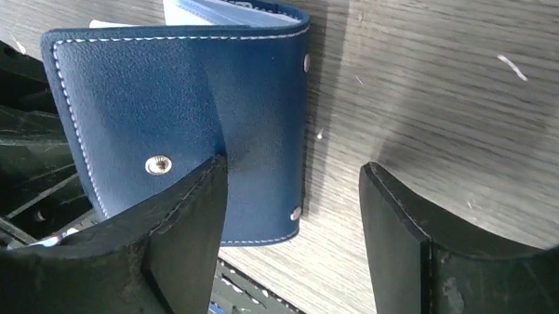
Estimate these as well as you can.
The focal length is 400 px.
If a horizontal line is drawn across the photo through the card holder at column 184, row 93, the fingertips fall below it.
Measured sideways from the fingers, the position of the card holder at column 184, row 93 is 0.03 meters left.
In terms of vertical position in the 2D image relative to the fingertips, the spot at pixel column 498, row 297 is further down.
